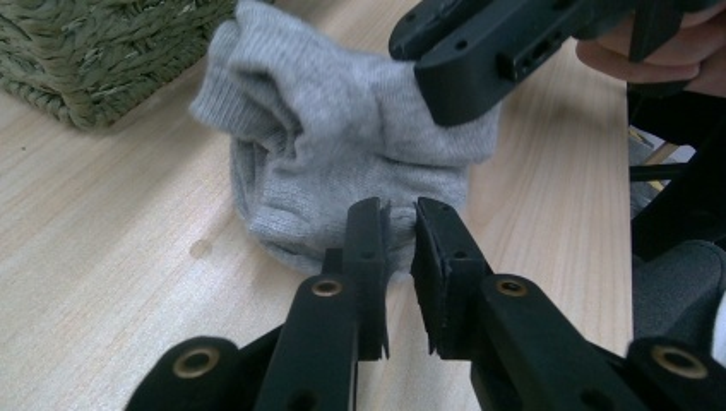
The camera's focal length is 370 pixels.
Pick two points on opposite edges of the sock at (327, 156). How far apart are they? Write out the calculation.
Physical span ≈ 6.2 cm
Opposite edges: (285, 260), (369, 54)
Span in the image = √((369 - 285)² + (260 - 54)²) = 222 px
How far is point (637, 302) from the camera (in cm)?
20.6
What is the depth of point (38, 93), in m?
0.112
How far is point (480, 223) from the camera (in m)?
0.147
